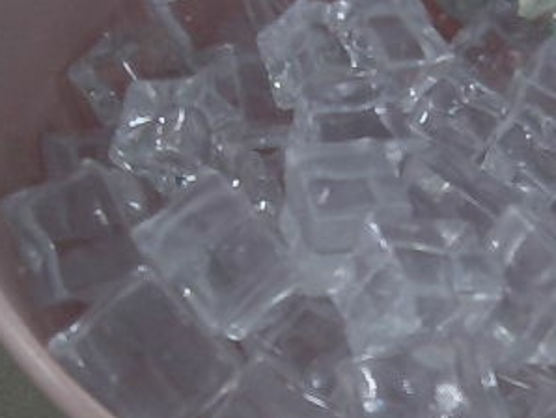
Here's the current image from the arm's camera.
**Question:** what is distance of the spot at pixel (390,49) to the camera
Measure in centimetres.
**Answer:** around 20.2 cm

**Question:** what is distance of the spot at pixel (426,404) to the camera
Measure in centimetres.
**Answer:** around 15.2 cm

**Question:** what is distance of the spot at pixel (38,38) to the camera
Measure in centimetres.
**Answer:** around 18.4 cm

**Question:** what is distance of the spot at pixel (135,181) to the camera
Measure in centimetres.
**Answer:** around 17.8 cm

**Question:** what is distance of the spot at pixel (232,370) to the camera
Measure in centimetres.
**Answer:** around 15.4 cm

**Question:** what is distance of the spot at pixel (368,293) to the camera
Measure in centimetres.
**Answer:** around 16.5 cm

